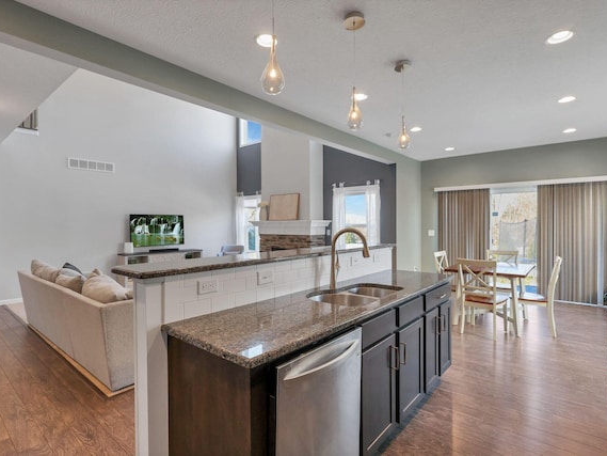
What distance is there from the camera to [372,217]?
6.56m

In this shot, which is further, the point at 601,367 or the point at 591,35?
the point at 601,367

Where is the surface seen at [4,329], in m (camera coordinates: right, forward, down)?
(-3.78, 4.34, 1.28)

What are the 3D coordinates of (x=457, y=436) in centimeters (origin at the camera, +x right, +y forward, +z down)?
(98, 210, 132)

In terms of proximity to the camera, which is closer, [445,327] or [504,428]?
[504,428]

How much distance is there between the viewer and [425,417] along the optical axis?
2311 mm

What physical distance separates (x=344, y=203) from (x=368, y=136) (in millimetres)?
2050

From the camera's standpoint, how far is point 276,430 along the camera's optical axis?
4.04 feet

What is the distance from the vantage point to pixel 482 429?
2.16m

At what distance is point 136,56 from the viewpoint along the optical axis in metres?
2.64

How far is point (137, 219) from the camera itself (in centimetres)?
728

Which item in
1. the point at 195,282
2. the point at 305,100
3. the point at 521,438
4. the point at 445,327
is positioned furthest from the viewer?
the point at 305,100

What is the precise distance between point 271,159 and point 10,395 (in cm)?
558

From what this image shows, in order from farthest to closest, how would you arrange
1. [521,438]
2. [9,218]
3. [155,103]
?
[155,103] > [9,218] > [521,438]

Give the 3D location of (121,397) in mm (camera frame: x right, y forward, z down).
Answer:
(-1417, 2643, 1320)

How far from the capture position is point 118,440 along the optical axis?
6.99 ft

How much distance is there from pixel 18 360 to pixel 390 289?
3637 millimetres

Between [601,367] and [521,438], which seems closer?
[521,438]

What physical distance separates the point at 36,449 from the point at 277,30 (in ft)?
10.1

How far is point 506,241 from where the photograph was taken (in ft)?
19.8

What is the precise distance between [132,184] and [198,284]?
6598mm

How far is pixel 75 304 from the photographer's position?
296cm

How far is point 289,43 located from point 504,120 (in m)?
3.21
